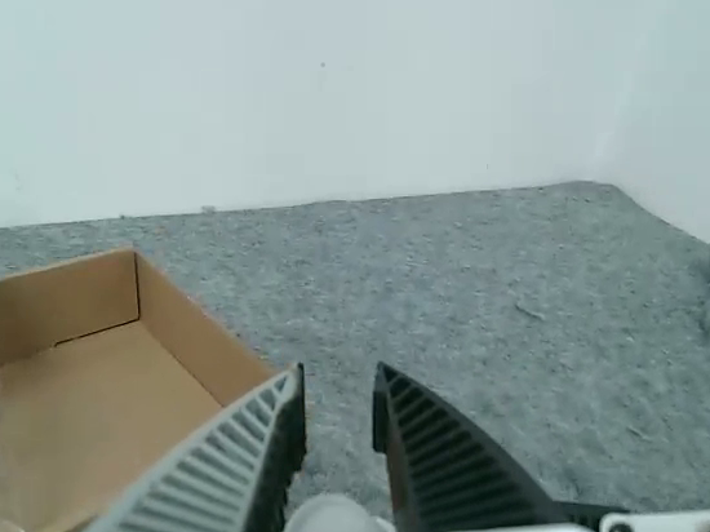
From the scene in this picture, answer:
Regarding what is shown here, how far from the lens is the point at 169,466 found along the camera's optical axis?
9.3cm

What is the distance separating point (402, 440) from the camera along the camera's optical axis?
3.91 inches

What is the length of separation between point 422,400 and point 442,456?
0.056 feet

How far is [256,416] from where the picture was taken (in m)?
0.111

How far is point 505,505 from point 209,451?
0.157 ft

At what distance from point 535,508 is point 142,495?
0.056m

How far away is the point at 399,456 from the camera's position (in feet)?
0.321

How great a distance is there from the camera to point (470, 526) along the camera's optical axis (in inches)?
3.09

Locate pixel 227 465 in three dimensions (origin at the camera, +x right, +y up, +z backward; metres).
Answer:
(-0.021, -0.032, -0.094)

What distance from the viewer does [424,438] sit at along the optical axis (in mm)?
97

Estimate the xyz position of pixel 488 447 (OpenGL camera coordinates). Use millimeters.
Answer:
(21, -29, -93)

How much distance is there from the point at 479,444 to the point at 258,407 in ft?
0.142

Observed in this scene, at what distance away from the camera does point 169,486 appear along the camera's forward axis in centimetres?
8.9

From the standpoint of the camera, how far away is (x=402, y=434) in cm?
10.1

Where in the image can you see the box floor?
(71, 395)
